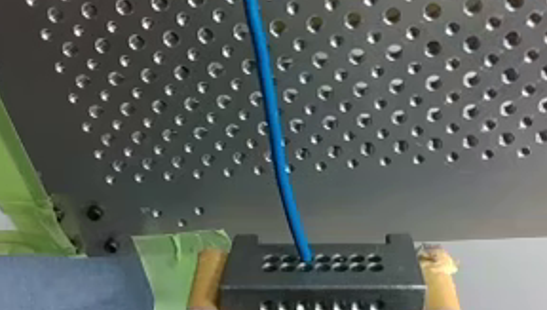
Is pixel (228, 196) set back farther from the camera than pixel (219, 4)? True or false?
true
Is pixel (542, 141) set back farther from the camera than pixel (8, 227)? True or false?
false
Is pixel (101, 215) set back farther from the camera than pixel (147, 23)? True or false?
true
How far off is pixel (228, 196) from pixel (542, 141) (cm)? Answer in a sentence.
It comes to 19.5 cm.
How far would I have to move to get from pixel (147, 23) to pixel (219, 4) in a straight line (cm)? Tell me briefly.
Estimated: 4.4 cm.
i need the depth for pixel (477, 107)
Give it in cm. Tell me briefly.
About 31.5 cm from the camera.
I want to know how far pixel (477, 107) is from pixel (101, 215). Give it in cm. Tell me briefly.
Looks like 25.7 cm.
